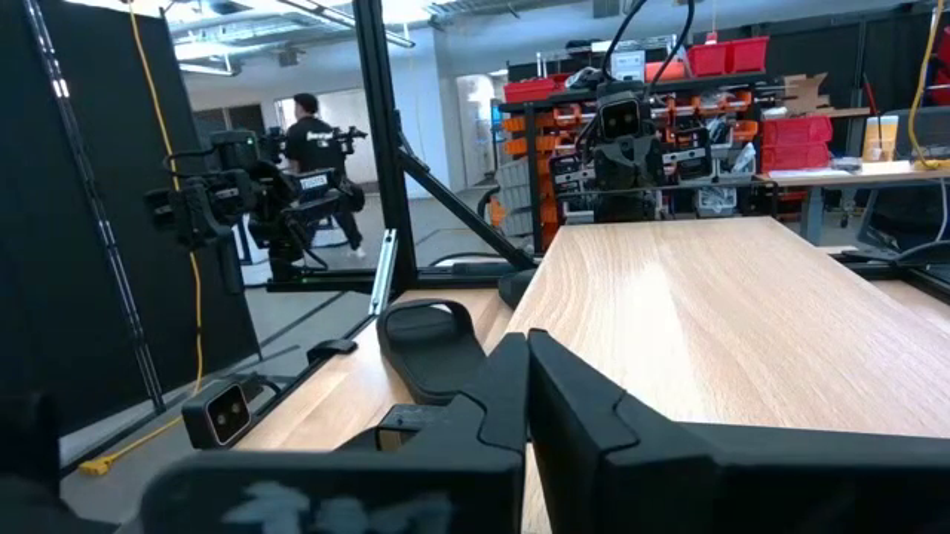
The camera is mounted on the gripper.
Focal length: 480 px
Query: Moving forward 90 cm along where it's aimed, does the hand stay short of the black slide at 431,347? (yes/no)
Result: no
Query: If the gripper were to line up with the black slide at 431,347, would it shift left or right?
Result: left
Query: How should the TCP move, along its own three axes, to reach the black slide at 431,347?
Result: left: 6.4 cm, down: 21.5 cm, forward: 37.5 cm
